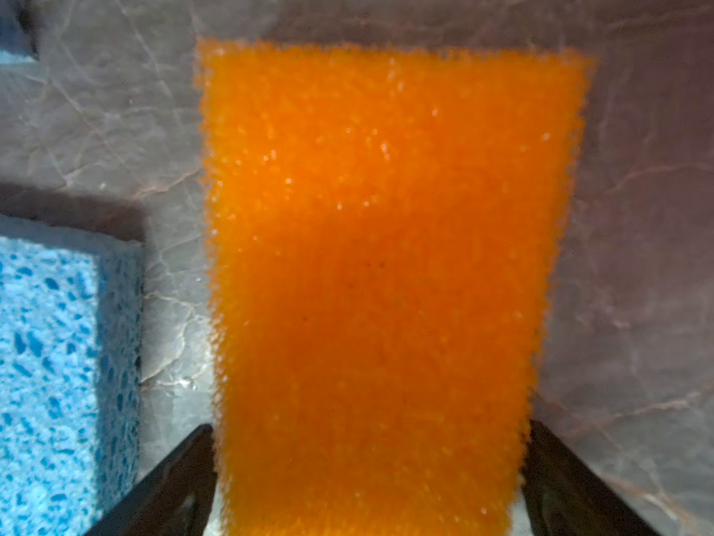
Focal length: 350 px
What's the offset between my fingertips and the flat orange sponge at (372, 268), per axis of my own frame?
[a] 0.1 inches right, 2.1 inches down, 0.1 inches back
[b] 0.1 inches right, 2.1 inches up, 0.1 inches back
b
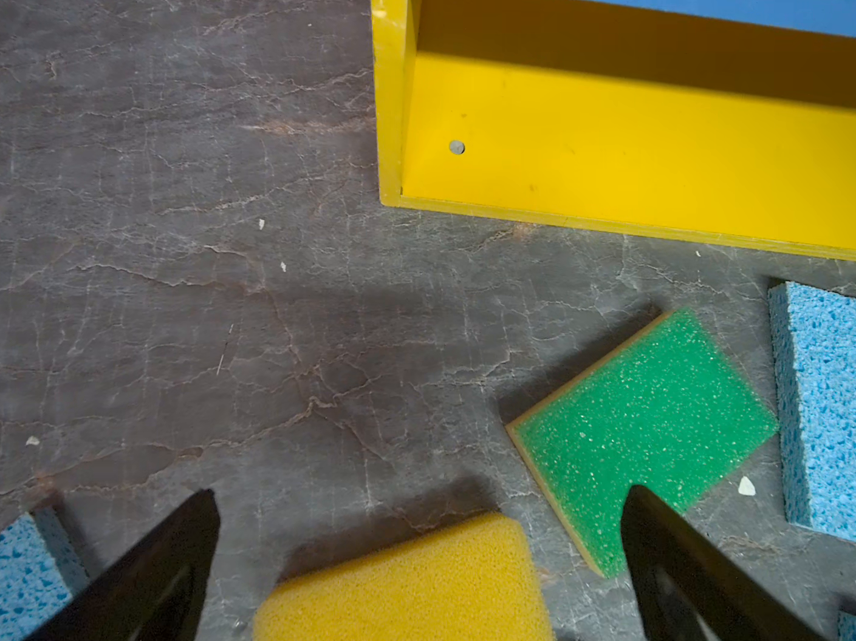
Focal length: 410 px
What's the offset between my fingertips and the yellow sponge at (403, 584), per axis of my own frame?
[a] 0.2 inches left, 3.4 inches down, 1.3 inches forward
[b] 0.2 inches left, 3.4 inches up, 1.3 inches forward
a
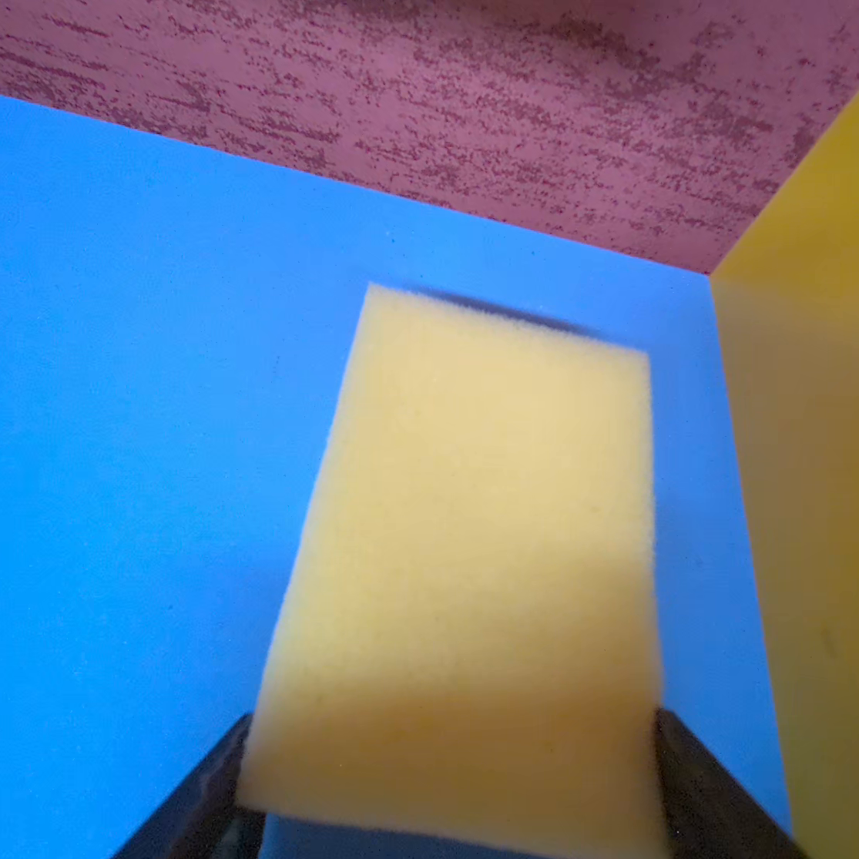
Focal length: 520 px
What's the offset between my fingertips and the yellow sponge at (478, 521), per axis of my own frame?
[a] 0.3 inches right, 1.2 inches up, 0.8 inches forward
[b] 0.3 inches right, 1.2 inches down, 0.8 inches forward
a
